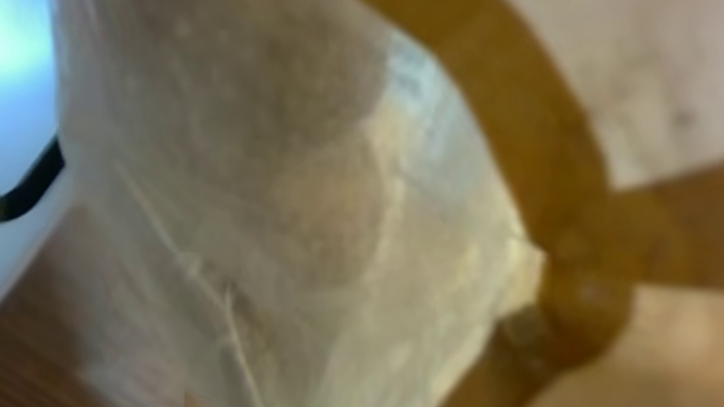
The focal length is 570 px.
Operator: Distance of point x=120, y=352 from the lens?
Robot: 7.7 inches
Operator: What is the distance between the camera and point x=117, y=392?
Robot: 7.6 inches
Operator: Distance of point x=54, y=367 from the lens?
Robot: 7.0 inches
